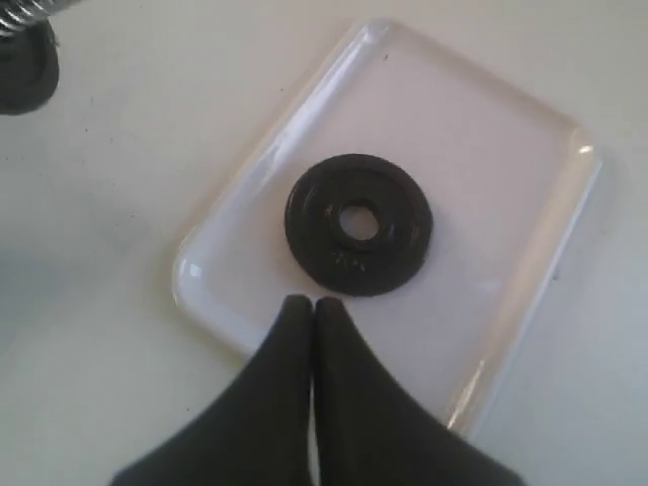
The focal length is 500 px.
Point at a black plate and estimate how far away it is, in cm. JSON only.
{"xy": [359, 224], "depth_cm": 31.8}
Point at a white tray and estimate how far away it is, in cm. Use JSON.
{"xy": [496, 172], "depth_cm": 34.2}
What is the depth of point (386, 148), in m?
0.345
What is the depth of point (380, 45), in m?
0.380
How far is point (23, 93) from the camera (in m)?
0.343
